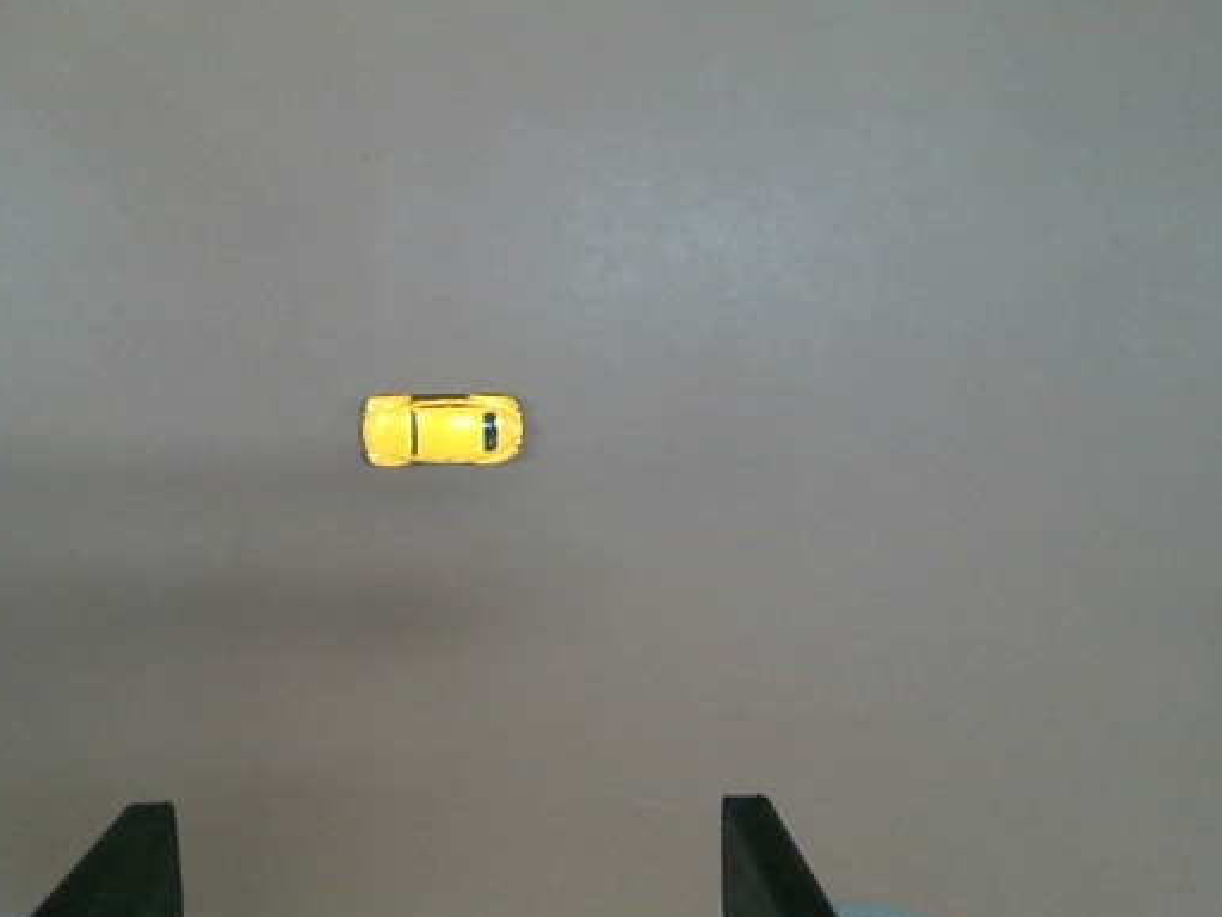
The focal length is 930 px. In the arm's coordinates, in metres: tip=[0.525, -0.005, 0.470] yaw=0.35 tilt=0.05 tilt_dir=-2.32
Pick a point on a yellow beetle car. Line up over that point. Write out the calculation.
Yellow beetle car: at (452, 426)
Spot straight below the gripper: (522, 468)
Gap right in the image ~ -0.043 m
Gap up in the image ~ 0.033 m
Image right, in the arm's axes = (cos(yaw), sin(yaw)) = (cos(0.35), sin(0.35)) = (0.939, 0.343)
Image up, in the arm's axes = (-sin(yaw), cos(yaw)) = (-0.343, 0.939)
Move = gap right * image right + gap up * image up = -0.043 * (0.939, 0.343) + 0.033 * (-0.343, 0.939) = (-0.052, 0.016) m
New position = tip + move = (0.525, -0.005) + (-0.052, 0.016) = (0.473, 0.011) m
Distance to move = sqrt((-0.052)**2 + 0.016**2) = 0.054 m
Lined up already (within 0.02 m)? 0.054 >= 0.02, so no
